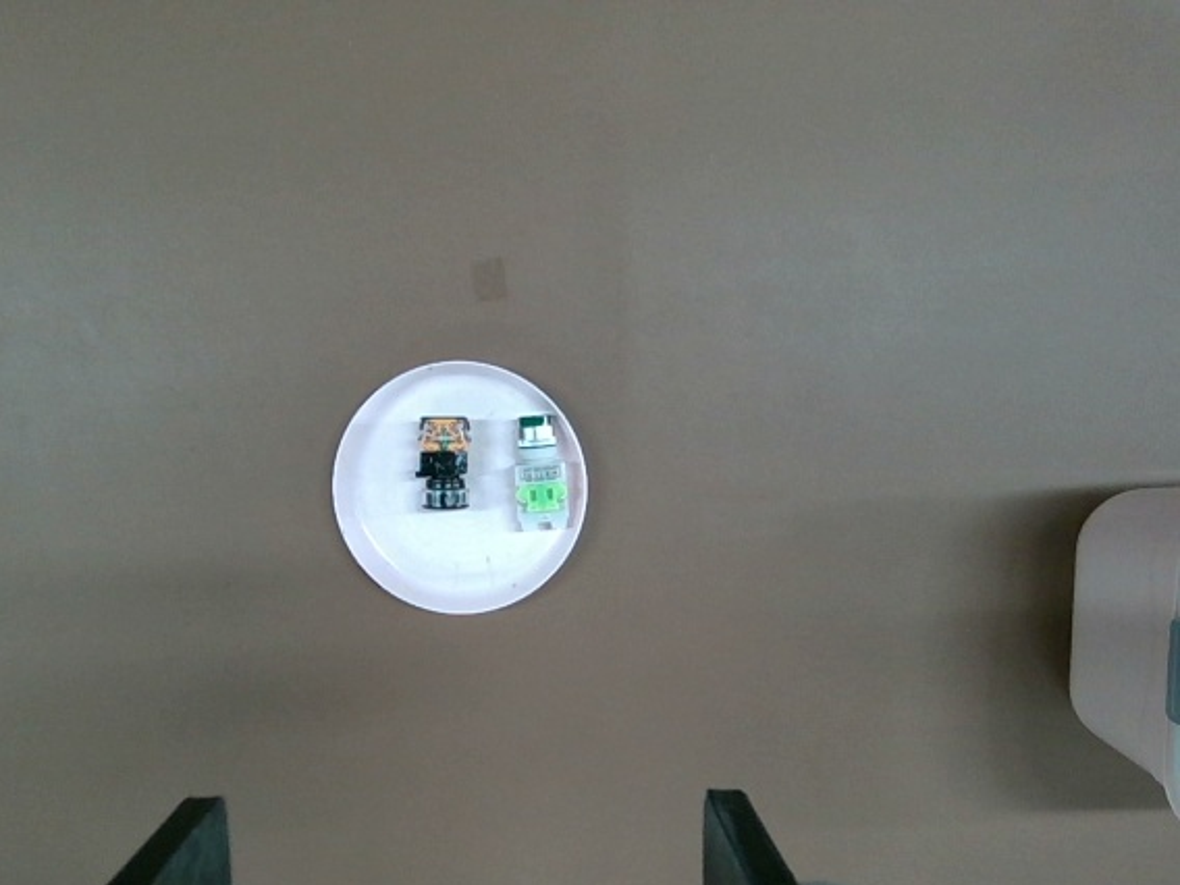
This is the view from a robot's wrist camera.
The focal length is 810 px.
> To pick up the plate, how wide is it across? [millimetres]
188 mm wide.
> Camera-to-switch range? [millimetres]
Around 572 mm.
